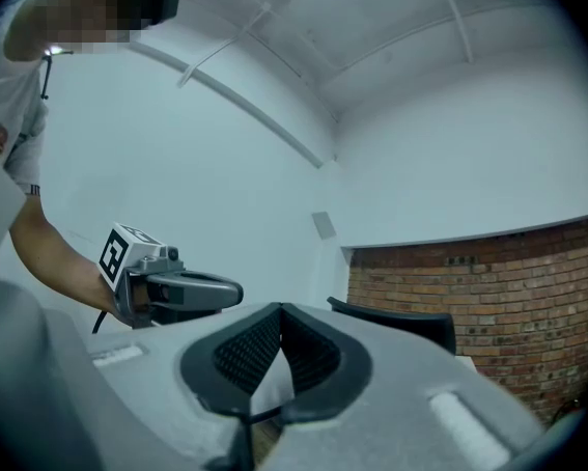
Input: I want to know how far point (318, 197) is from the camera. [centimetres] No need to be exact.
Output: 145 cm, roughly.
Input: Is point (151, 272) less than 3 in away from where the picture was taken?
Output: nope
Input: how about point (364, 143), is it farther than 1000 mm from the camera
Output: yep
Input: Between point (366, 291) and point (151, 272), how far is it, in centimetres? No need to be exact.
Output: Just about 138 cm.
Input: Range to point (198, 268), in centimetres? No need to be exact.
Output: Maybe 72 cm.
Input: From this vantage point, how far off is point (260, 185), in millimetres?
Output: I'd say 1018 mm.
